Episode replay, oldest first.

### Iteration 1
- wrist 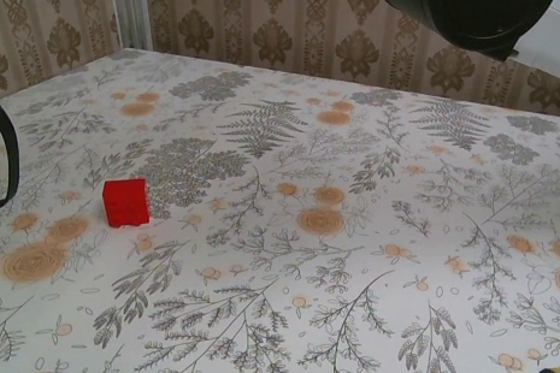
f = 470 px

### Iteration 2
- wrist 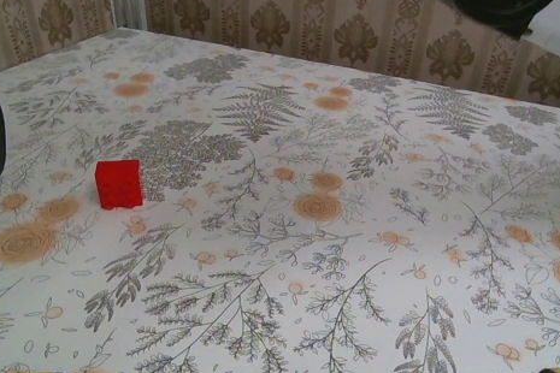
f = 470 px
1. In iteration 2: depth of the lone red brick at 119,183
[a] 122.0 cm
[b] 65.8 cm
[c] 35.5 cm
[c] 35.5 cm
